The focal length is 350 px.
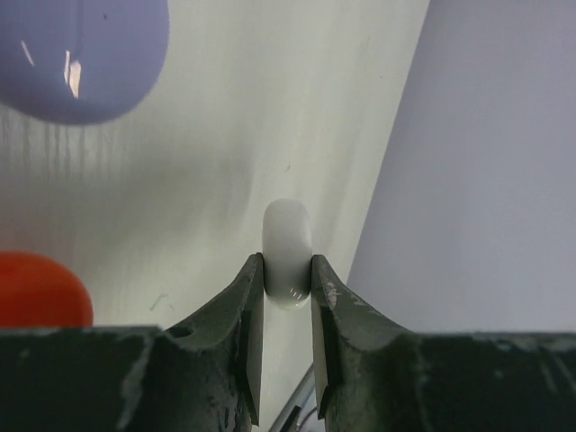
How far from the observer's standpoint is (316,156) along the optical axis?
0.906ft

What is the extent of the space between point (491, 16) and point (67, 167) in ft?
2.174

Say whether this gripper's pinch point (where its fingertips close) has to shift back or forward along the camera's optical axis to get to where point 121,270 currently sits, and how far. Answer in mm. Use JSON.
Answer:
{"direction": "back", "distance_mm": 25}

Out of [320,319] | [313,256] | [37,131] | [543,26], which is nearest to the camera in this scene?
[37,131]

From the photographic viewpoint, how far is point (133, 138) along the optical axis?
0.363 feet

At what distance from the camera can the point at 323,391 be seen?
10.8 centimetres

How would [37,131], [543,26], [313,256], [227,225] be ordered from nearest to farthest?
[37,131]
[313,256]
[227,225]
[543,26]

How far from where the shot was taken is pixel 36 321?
0.081 m

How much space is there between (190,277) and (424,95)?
0.575 metres

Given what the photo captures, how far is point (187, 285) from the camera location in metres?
0.167

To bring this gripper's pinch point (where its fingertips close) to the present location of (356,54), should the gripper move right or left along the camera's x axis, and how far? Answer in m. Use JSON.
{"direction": "right", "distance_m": 0.054}

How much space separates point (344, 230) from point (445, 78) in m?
0.338

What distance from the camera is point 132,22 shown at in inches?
3.09

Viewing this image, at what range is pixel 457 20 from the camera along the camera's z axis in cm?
56.9

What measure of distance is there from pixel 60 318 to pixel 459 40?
667mm

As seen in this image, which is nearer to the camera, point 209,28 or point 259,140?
point 209,28

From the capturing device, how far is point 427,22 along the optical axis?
1.914 ft

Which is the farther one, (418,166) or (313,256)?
(418,166)

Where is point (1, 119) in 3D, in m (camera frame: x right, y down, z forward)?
(-0.065, -0.021, 0.077)

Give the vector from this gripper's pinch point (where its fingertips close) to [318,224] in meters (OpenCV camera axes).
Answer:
(0.026, -0.010, 0.194)

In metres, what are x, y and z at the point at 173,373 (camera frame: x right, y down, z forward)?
(-0.014, 0.018, 0.040)

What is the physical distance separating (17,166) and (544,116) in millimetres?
668

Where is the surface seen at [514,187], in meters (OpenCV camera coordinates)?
(0.369, -0.046, 0.581)

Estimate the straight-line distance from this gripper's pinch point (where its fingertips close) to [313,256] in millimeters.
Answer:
14

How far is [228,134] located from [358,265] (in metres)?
0.605

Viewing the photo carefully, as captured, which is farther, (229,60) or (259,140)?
(259,140)

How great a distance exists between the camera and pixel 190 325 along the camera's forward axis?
7.8 cm
